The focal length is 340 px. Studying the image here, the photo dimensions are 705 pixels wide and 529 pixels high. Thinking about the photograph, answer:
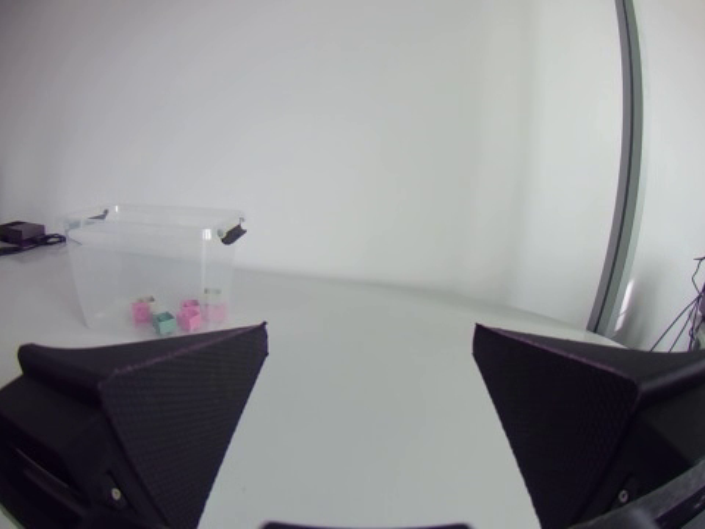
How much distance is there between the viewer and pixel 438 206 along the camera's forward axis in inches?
30.34

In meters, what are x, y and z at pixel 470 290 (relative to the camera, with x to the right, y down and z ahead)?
(0.302, 0.068, 0.819)

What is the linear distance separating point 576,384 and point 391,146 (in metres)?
0.752

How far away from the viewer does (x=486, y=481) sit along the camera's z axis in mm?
248

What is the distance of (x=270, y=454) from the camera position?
10.79 inches

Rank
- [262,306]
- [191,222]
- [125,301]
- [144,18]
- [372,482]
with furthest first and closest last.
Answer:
1. [144,18]
2. [262,306]
3. [191,222]
4. [125,301]
5. [372,482]

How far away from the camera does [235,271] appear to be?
79.1 cm

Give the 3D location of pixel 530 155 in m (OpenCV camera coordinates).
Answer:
(0.447, -0.273, 0.723)

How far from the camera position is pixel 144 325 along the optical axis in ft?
1.382

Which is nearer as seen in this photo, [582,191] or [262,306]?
[262,306]

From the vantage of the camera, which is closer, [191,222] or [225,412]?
[225,412]

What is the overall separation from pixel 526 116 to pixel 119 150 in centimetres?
112.9

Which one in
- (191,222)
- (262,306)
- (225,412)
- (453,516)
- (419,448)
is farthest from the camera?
(262,306)

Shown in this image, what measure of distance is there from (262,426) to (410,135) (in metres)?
0.671

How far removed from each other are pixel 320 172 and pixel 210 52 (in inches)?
18.10

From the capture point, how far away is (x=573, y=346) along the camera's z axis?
61 millimetres

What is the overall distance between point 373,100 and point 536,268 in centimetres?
60.1

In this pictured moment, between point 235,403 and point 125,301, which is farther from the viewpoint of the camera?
point 125,301

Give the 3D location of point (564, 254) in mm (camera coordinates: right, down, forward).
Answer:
(578, -20, 782)

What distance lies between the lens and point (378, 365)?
454 mm

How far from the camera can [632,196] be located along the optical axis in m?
0.498

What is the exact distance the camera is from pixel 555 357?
5.9cm

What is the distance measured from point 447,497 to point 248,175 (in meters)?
0.762
